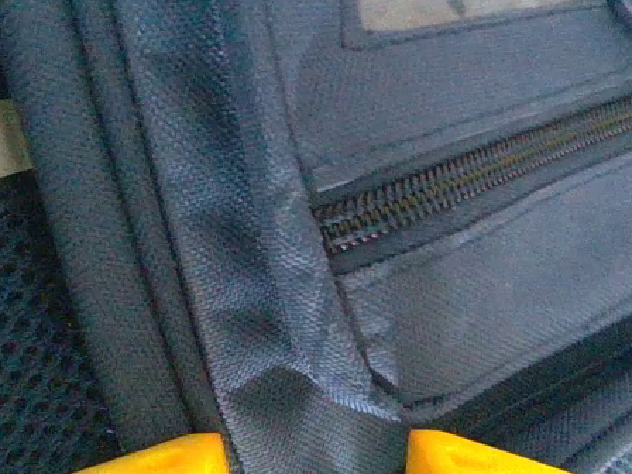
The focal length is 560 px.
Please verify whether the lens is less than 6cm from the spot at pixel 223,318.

no

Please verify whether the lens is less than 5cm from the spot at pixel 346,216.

no

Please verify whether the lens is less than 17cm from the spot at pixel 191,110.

yes

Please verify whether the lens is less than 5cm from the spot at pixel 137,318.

no

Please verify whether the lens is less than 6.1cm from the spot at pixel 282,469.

no

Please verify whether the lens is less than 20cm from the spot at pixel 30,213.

yes

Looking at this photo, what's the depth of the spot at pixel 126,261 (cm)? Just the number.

7.9

